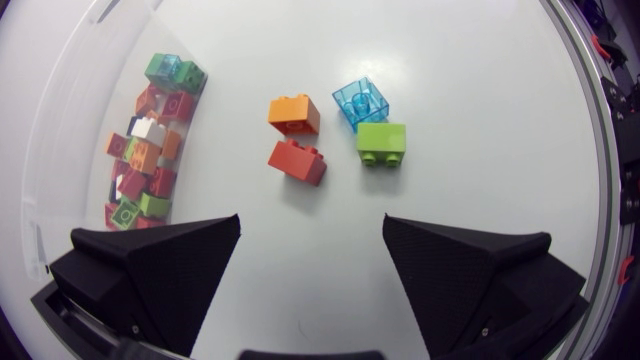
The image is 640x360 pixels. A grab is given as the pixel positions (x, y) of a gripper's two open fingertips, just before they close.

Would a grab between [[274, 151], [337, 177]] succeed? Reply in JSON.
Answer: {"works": true}

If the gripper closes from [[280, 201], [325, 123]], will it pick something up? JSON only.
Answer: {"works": false, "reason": "blocked"}

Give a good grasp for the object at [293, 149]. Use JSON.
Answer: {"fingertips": [[267, 167], [344, 162]]}

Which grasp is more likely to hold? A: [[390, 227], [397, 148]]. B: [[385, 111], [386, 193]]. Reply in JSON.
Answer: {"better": "B", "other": "finger_hits_object"}

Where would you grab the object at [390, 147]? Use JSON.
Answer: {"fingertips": [[380, 121], [381, 181]]}

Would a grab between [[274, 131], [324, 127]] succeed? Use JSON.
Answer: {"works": true}

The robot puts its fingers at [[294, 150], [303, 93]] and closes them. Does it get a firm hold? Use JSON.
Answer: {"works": false, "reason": "blocked"}

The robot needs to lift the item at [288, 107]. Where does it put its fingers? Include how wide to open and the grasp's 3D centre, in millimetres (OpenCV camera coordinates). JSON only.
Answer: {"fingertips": [[271, 132], [328, 108]], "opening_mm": 53, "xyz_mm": [-9, -36, 186]}

